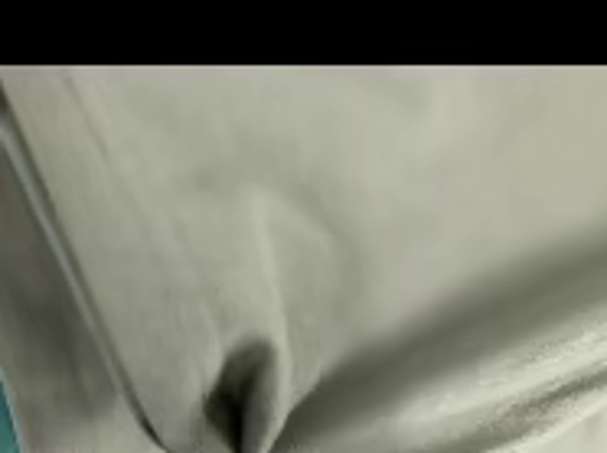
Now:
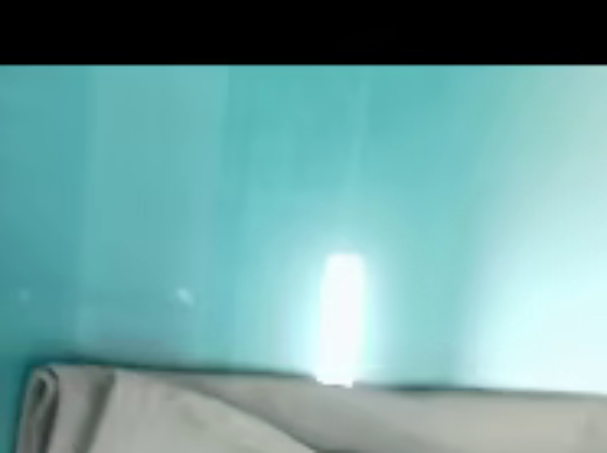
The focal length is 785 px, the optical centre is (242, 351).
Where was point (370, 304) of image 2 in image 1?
out of view
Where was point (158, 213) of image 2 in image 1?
out of view
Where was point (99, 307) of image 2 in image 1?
out of view
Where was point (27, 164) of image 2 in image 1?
out of view
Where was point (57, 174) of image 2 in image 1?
out of view
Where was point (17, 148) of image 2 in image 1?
out of view
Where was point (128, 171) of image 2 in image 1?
out of view
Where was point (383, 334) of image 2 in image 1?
out of view
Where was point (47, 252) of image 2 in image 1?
out of view
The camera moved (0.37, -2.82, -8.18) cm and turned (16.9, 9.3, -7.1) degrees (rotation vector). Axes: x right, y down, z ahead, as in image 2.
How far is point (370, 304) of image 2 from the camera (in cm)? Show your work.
Same point in image 1: out of view, so can't triangulate
Estimated depth ≈ 35.8 cm
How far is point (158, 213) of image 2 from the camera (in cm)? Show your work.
Same point in image 1: out of view, so can't triangulate
Estimated depth ≈ 29.3 cm
